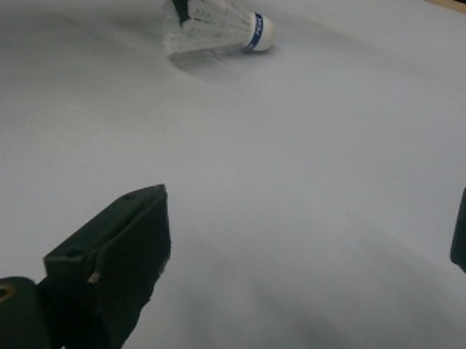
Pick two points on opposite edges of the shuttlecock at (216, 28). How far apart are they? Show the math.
Actual span ≈ 7.9 cm
Edges: (165, 28), (272, 28)
Apparent span = 272 - 165 = 107 px
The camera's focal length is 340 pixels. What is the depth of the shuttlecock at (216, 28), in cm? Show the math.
Depth = focal length · actual span / apparent span = 340 · 7.9 / 107 = 25.1 cm
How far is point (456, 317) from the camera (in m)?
0.135
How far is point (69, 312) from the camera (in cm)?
6.2
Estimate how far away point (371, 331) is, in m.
0.129
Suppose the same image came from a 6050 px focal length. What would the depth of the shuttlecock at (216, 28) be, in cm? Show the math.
Depth = focal length · actual span / apparent span = 6050 · 7.9 / 107 = 446.7 cm
